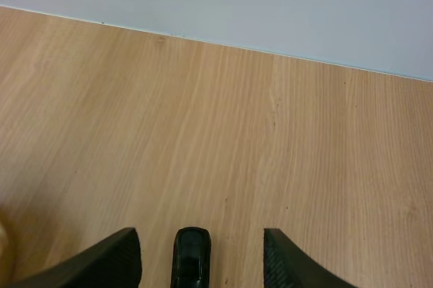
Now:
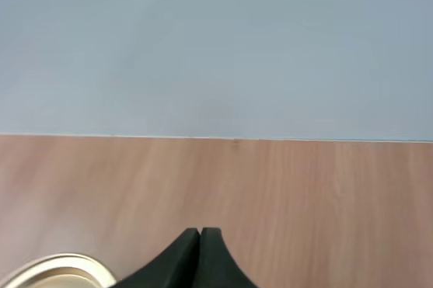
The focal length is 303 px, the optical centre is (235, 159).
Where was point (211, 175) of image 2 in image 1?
[126, 71]
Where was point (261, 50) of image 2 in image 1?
out of view
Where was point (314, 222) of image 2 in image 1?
[243, 132]
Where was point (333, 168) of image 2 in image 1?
[269, 80]
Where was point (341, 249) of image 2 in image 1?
[269, 161]
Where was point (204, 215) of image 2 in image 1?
[113, 113]
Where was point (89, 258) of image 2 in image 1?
out of view
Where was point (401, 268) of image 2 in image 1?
[326, 183]
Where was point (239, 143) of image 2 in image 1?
[165, 40]
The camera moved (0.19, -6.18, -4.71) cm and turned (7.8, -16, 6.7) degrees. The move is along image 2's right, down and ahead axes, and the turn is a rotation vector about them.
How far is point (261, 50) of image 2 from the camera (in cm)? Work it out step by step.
Match in image 1: out of view, so can't triangulate
Estimated depth ≈ 29.2 cm
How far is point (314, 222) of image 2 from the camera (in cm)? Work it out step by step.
Match in image 1: (243, 132)
Lens distortion: small
With the camera's turn undone = (243, 132) rotated by (-7.8, 16, -6.7) degrees = (329, 167)
Shift in y = 167 − 222 = -55 px
Pixels from centre = 167 − 159 = 8 px
Depth = (focal length × move down − pixels from centre × move ahead) / shift = (303 × (-6.18) − 8 × (-4.71)) / (-55) = (-1872.54 − (-37.68)) / (-55) = -1834.86 / (-55) = 33.4 cm
